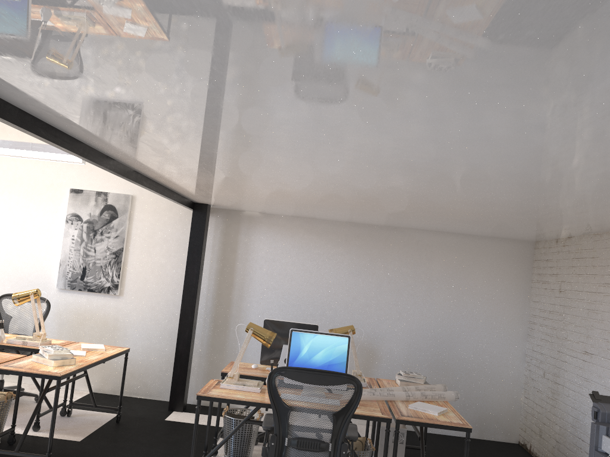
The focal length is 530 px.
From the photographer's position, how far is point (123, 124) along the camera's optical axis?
257cm

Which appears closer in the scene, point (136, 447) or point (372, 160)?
point (372, 160)

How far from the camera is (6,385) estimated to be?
6001 millimetres

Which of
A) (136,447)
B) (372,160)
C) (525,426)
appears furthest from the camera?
(525,426)

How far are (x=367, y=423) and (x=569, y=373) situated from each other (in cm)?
193

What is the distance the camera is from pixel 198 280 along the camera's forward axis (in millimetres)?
5789

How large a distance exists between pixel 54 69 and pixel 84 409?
4512 millimetres

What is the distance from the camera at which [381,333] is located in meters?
6.05

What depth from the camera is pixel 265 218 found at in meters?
6.18

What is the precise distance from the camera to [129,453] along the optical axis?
439 centimetres

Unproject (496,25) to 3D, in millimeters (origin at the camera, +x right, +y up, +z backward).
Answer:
(438, 484, -1209)

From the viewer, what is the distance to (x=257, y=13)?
128 centimetres

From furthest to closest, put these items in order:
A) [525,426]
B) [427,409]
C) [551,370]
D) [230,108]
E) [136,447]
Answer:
[525,426]
[551,370]
[136,447]
[427,409]
[230,108]

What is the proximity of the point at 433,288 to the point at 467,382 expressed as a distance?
3.70 feet

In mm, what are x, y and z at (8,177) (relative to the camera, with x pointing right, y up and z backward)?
(-3546, 707, -6320)

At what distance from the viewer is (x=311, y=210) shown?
17.5ft

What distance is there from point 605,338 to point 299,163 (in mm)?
3119

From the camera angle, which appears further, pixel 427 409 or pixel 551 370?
pixel 551 370

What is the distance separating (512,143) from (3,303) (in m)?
5.52

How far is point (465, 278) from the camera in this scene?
19.9 feet

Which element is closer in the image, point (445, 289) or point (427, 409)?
point (427, 409)

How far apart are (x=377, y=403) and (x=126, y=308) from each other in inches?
135

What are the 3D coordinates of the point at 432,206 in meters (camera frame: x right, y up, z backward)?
(1.01, 0.24, -4.18)
